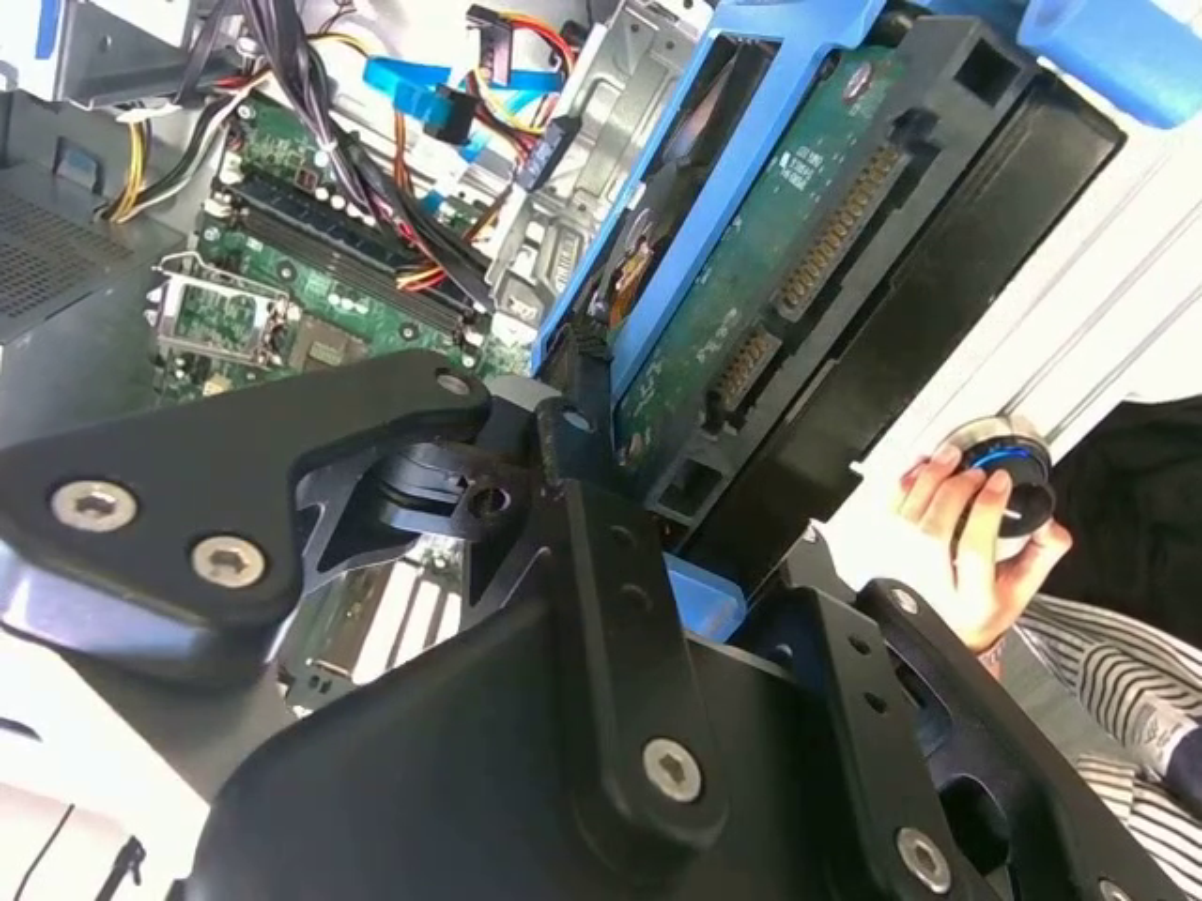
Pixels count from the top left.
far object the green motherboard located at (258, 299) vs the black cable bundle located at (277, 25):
green motherboard
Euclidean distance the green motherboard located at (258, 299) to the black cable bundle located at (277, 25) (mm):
186
